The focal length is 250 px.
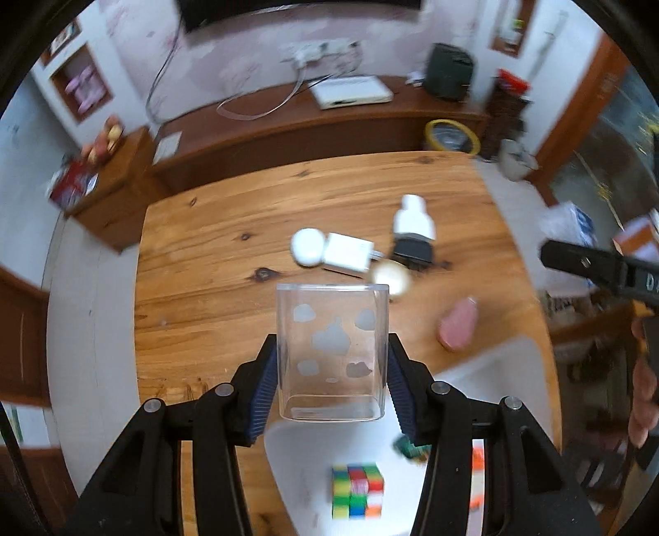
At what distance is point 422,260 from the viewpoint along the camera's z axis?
12.44 inches

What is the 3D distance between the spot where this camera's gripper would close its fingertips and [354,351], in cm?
2.2

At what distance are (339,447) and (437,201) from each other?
38.9cm

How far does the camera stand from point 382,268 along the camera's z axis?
1.048 feet

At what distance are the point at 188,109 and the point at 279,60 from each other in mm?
529

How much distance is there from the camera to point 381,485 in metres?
0.193

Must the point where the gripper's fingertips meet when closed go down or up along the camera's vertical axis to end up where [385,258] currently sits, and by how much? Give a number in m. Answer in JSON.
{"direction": "up", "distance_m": 0.059}

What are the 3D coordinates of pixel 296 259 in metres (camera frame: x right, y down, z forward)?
(-0.045, -0.021, 0.329)

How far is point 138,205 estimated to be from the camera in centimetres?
85.1

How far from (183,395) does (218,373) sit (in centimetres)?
6.6

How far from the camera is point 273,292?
33.1cm

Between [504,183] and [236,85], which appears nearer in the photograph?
[236,85]

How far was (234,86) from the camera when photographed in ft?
3.070

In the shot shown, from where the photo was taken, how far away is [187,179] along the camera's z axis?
993 millimetres

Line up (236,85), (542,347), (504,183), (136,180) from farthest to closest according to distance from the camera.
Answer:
1. (504,183)
2. (236,85)
3. (136,180)
4. (542,347)

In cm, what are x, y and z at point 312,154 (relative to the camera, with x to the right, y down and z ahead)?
(-8.3, -56.3, 108.1)

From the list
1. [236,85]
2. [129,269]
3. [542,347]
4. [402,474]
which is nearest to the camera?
[402,474]

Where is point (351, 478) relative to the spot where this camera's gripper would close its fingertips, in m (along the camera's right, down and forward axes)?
(0.022, 0.178, 0.072)

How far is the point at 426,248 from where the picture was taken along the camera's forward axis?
1.056ft

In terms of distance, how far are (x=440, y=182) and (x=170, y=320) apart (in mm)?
490

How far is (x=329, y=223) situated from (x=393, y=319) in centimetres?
16.3

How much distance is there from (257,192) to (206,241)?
11.2 centimetres

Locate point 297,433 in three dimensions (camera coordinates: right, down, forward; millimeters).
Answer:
(-40, 189, 259)

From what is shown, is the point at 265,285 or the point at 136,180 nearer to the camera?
the point at 265,285

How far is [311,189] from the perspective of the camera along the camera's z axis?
385 millimetres

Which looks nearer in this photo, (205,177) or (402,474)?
(402,474)

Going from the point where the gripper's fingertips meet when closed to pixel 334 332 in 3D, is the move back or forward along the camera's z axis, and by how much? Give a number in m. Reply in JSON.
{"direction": "back", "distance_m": 0.018}
